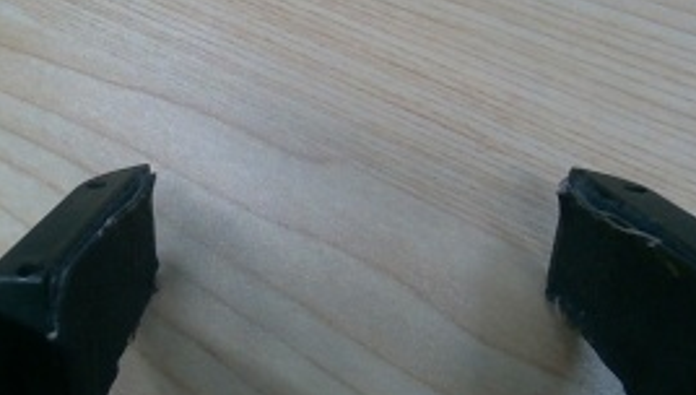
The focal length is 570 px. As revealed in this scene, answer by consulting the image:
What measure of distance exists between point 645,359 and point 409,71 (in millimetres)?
78

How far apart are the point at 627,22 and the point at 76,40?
0.131m

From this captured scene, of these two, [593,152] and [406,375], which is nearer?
[406,375]

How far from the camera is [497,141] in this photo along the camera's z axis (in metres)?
0.122

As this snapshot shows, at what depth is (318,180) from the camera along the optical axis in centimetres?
11.5

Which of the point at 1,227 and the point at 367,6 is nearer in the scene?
the point at 1,227

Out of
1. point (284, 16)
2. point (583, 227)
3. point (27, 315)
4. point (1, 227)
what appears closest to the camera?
point (27, 315)

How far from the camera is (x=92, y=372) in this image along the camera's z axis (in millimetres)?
68

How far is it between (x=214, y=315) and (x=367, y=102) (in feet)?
0.183

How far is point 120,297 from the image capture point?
76 millimetres

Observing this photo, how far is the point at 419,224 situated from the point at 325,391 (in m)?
0.036

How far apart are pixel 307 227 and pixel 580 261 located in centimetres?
4.9

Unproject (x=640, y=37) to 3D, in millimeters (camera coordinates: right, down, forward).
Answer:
(68, -38, 138)

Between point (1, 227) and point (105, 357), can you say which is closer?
point (105, 357)

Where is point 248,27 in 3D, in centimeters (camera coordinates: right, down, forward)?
(-2.4, -4.0, 13.1)

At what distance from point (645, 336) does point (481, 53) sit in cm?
7.9

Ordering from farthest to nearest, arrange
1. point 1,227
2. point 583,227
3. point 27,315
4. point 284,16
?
point 284,16, point 1,227, point 583,227, point 27,315

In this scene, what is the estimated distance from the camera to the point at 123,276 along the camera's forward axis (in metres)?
0.076

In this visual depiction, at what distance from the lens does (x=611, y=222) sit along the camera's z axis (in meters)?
0.076

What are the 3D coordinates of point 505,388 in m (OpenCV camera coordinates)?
(0.026, 0.032, 0.100)

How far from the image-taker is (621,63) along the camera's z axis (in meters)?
0.134

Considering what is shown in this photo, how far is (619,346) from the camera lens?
0.076 metres

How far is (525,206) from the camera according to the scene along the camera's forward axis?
115 mm
